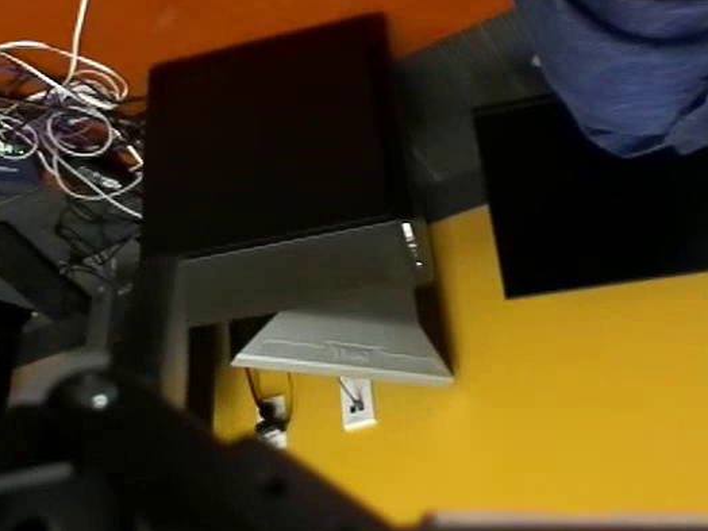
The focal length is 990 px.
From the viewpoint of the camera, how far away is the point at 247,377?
7.244 feet

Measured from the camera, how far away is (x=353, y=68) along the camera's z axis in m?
1.713

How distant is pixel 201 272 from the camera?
5.317 ft

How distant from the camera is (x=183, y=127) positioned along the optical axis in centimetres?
173.7

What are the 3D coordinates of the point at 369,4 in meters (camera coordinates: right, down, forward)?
(0.027, -0.466, 1.748)

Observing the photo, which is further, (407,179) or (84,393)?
(407,179)

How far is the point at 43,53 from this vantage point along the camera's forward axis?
1.770 metres

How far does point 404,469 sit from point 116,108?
89.2 cm

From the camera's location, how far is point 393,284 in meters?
1.691

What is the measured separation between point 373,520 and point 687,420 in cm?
172.8

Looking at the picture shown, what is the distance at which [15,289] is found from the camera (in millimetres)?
2392

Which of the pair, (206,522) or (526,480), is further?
(526,480)

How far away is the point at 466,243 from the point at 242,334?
1.660 feet

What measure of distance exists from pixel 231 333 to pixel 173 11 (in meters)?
0.631

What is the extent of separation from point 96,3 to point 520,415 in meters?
1.061

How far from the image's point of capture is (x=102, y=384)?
115 millimetres

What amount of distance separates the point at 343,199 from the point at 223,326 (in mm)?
670

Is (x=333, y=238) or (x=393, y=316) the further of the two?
(x=393, y=316)

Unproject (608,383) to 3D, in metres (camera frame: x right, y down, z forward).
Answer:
(0.438, 0.201, 1.801)

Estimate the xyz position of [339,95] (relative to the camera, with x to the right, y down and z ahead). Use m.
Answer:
(-0.026, -0.293, 1.690)

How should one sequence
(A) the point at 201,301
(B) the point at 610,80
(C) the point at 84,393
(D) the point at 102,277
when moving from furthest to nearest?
(D) the point at 102,277 > (A) the point at 201,301 > (B) the point at 610,80 > (C) the point at 84,393

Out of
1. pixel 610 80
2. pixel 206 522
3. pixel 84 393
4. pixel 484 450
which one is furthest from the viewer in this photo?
pixel 484 450

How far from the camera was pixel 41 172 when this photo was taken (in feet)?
6.676
